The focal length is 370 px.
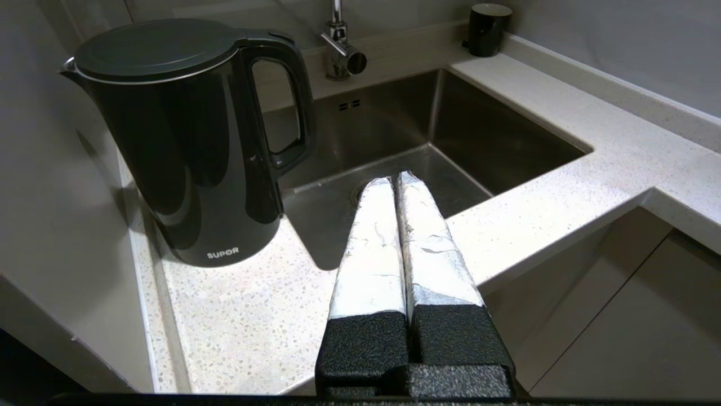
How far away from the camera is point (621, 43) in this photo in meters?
0.64

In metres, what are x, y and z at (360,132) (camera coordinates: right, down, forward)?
(-0.004, -0.164, 0.795)

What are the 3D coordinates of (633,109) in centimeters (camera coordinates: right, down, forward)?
(49.0, -17.8, 65.6)

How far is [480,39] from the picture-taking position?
2.604ft

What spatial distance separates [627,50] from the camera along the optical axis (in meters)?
0.64

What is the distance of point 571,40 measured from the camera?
70.6 centimetres

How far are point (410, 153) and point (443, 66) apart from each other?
0.21 metres

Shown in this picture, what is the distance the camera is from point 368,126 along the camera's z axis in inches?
31.36

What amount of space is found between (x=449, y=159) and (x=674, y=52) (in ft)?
1.44

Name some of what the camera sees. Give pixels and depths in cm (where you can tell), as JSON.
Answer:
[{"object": "white speckled counter", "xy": [242, 316]}, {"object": "electric kettle", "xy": [186, 140], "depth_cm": 27.5}]

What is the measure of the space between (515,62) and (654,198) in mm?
409

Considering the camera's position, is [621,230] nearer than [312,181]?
Yes

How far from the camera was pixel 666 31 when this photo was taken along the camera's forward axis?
584 millimetres

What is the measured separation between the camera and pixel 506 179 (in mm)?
762

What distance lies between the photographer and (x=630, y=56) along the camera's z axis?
63.8 centimetres

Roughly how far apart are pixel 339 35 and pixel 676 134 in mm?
609
